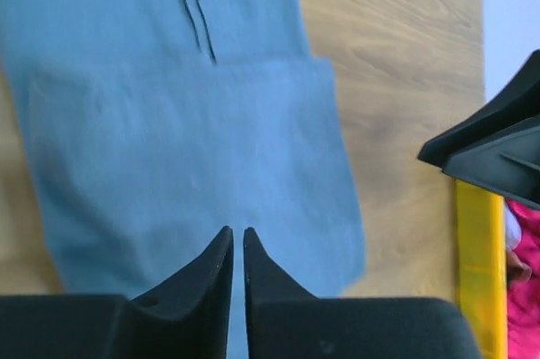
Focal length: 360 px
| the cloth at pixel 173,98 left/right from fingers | 4 cm left |
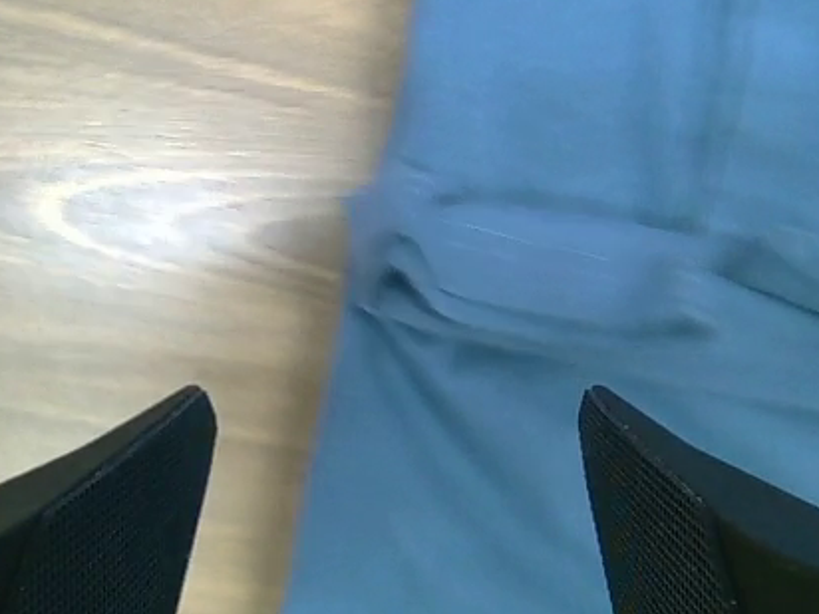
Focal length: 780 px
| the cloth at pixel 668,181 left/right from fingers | 9 cm right |
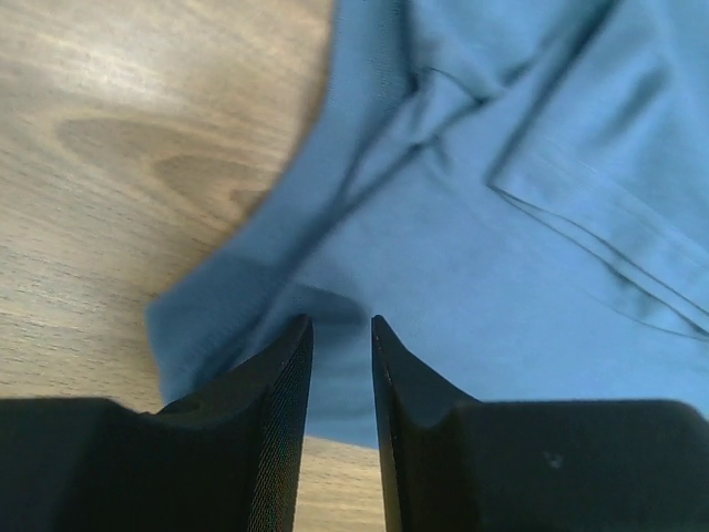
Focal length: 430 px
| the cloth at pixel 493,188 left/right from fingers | 6 cm right |
